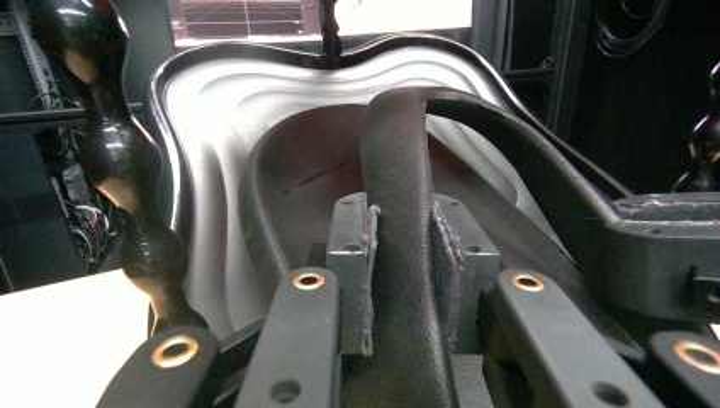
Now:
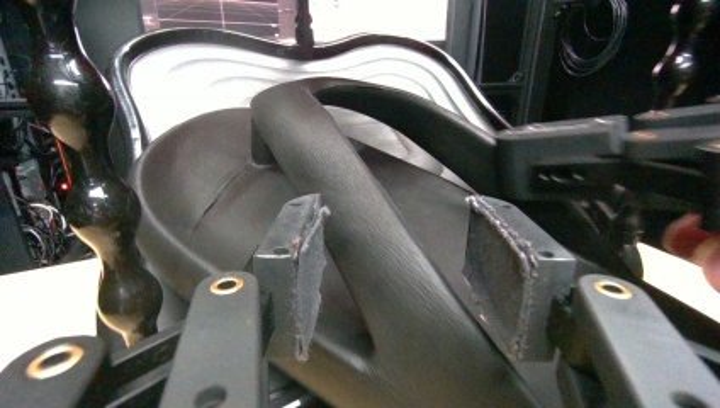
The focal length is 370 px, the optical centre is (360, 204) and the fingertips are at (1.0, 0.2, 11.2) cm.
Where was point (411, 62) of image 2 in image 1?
[441, 64]
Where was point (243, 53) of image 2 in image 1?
[272, 66]
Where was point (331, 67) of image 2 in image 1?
[360, 74]
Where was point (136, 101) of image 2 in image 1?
[172, 121]
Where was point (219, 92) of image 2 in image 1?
[251, 108]
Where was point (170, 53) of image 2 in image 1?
[203, 70]
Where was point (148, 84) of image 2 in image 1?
[184, 103]
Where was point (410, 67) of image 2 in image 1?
[439, 69]
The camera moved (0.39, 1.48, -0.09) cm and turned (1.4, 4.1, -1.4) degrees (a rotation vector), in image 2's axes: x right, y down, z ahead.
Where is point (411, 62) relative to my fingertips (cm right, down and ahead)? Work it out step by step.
Match in image 1: (441, 64)
Lens distortion: small
With the camera's turn undone = (441, 64) rotated by (-1.4, -4.1, 1.4) degrees = (416, 78)
Parallax in y = 78 - 62 = 16 px
Pixels from centre = 78 - 204 = -126 px
Depth = (focal length * move down - pixels from centre * move ahead) / parallax = (370 * 1.48 - (-126) * (-0.09)) / 16 = (547.6 - 11.34) / 16 = 536.26 / 16 = 33.5 cm
Right of the camera = (x - centre x) * depth / focal length = (411 - 360) * 33.5 / 370 = 4.6 cm
Down from the camera = (y - centre y) * depth / focal length = (62 - 204) * 33.5 / 370 = -12.9 cm
Offset = (right, down, depth) - fingertips = (4.6, -12.9, 33.5) - (1.0, 0.2, 11.2) = (3.6, -13.1, 22.3) cm
Between the fingers? no
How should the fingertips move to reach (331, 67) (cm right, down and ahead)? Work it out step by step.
Match in image 1: (360, 74)
Lens distortion: small, but the shift is too small to rely on once the turn is undone
Depth: about 30.9 cm
Right of the camera = (x - centre x) * depth / focal length = (331 - 360) * 30.9 / 370 = -2.4 cm
Down from the camera = (y - centre y) * depth / focal length = (67 - 204) * 30.9 / 370 = -11.4 cm
Offset = (right, down, depth) - fingertips = (-2.4, -11.4, 30.9) - (1.0, 0.2, 11.2) = (-3.4, -11.6, 19.7) cm
Between the fingers? no
